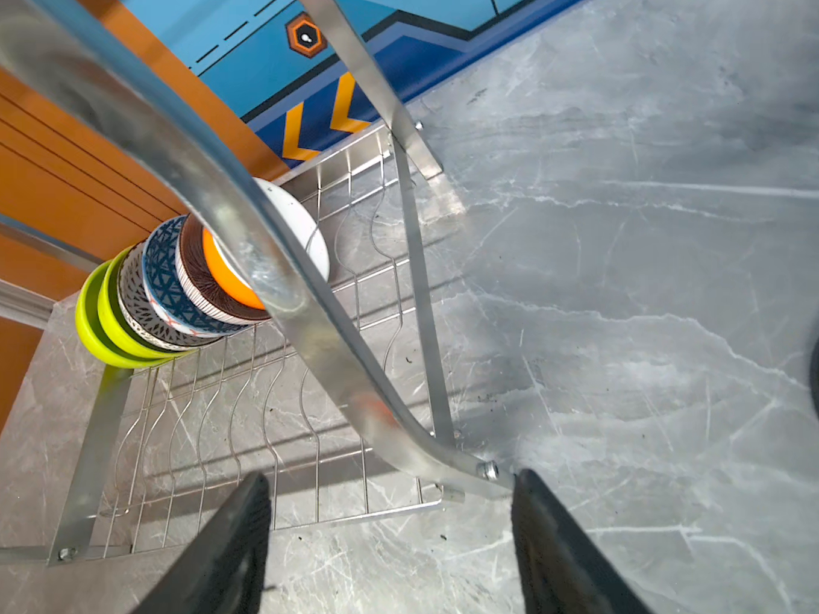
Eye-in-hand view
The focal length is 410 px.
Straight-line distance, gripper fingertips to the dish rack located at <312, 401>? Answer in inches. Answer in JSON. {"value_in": 11.1}
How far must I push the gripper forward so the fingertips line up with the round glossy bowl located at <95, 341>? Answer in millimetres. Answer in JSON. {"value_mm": 239}
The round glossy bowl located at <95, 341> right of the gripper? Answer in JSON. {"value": false}
